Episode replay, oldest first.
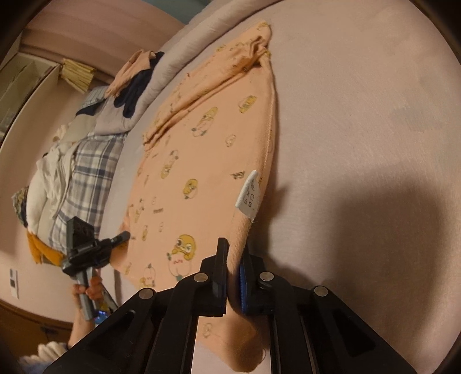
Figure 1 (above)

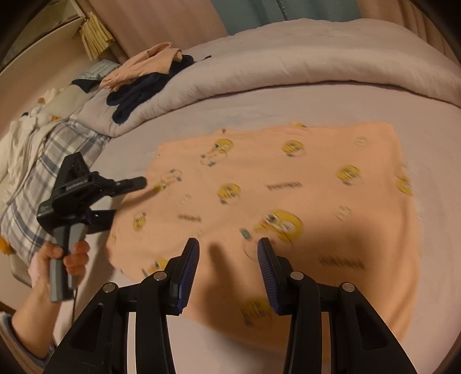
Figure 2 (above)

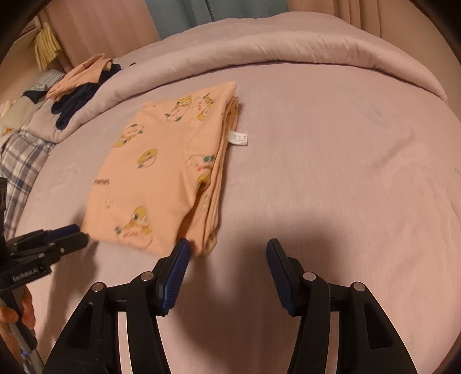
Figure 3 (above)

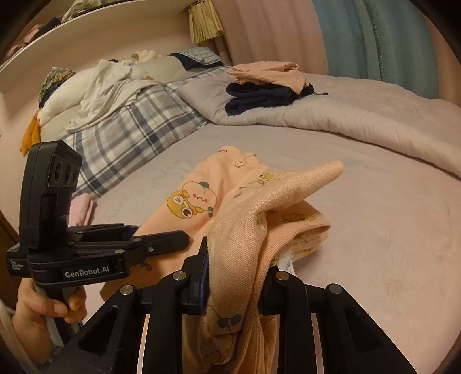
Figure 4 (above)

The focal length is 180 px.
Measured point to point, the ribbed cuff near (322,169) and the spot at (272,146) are 13.3 inches apart.
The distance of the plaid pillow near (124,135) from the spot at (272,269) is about 23.5 inches.
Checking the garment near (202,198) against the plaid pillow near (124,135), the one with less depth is the garment.
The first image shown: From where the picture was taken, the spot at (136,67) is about 16.8 inches away.
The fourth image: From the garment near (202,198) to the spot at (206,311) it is 4.3 inches.
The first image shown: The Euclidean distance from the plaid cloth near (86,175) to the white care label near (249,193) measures 31.2 inches.
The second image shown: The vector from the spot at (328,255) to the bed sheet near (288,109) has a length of 8.4 inches.
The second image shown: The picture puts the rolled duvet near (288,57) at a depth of 9.1 inches.
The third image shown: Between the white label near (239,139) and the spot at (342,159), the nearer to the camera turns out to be the spot at (342,159).
